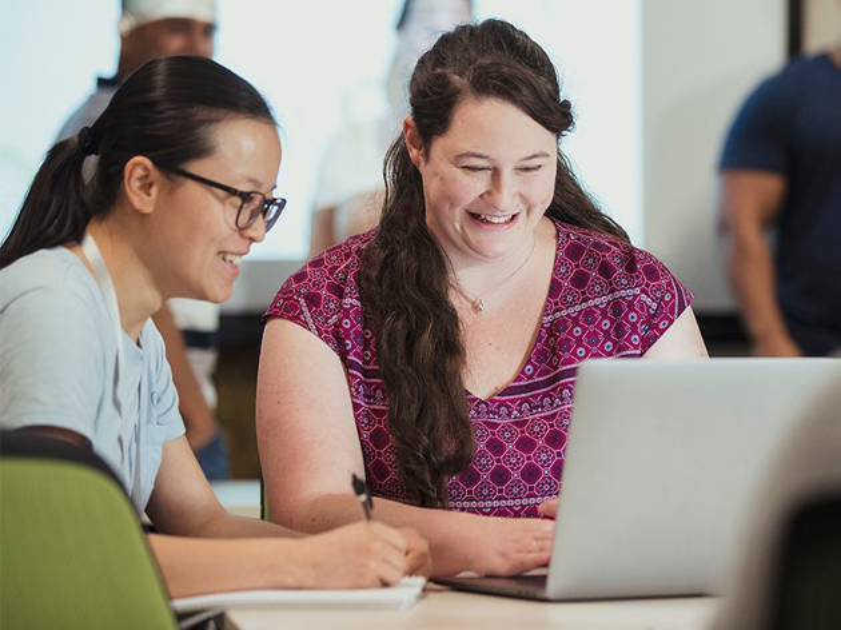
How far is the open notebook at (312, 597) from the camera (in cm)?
186.7
